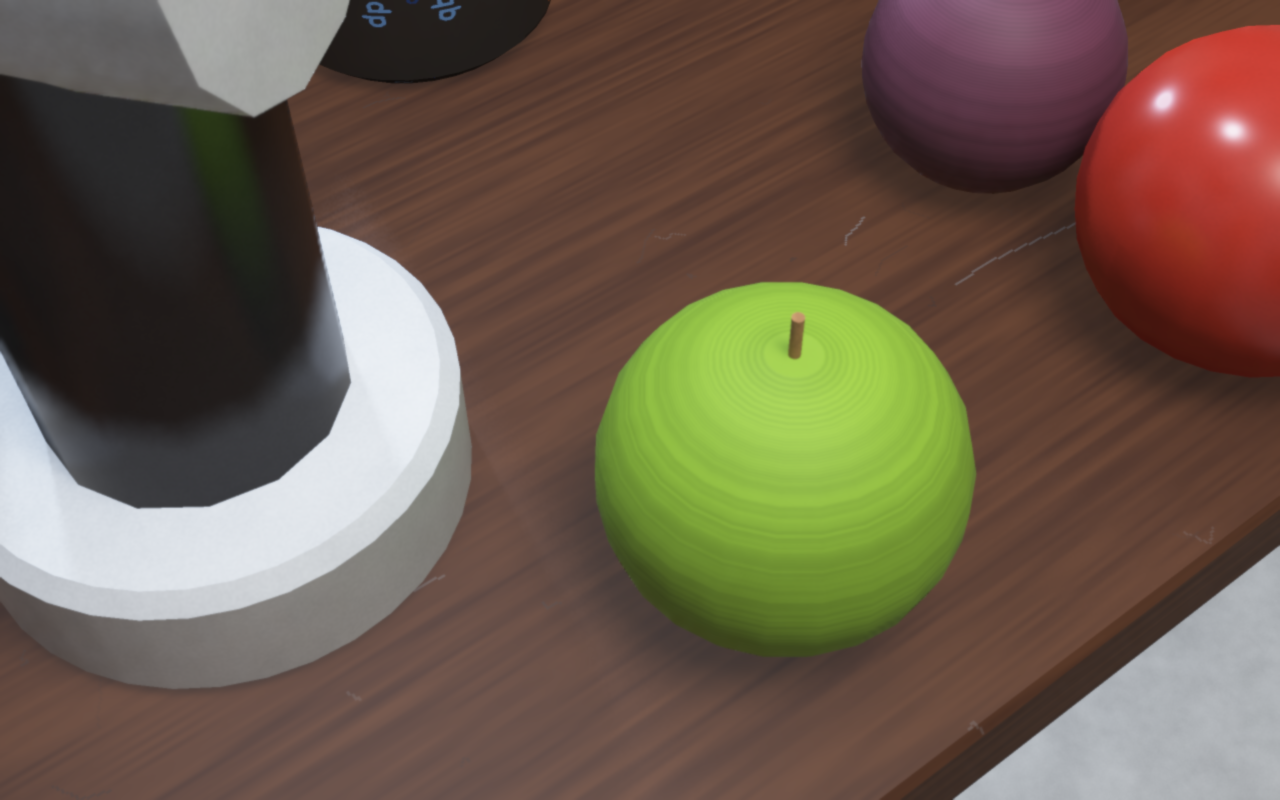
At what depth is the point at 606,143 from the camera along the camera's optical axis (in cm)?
42.7

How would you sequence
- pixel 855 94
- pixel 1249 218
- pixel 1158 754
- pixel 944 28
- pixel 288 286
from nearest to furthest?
pixel 288 286 < pixel 1249 218 < pixel 944 28 < pixel 855 94 < pixel 1158 754

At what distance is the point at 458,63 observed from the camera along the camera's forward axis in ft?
1.429

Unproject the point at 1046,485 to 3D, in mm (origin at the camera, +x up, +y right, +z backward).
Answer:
(-20, 93, -352)

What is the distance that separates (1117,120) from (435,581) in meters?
0.184

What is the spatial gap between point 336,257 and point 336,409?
0.047 metres

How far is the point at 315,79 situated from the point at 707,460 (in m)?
0.224

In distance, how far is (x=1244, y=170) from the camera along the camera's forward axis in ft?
1.049

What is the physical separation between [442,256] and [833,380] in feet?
0.495

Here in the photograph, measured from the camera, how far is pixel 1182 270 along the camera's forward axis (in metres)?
0.331

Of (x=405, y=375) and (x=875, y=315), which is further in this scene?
(x=405, y=375)

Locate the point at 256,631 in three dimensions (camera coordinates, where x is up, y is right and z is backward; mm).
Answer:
(-46, -76, -304)

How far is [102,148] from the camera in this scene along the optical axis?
237mm

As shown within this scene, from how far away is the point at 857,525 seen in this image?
0.905 ft

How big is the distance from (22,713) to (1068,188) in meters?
0.288

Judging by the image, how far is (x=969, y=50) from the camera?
1.197 feet

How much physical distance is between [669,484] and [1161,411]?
0.145 meters

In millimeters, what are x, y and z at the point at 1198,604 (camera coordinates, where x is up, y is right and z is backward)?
(-48, 131, -360)

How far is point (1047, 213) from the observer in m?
0.408

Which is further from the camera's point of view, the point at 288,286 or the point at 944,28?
the point at 944,28

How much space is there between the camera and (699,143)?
0.427 m

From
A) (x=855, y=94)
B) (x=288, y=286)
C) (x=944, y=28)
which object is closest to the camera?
(x=288, y=286)

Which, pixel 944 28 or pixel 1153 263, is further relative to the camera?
pixel 944 28
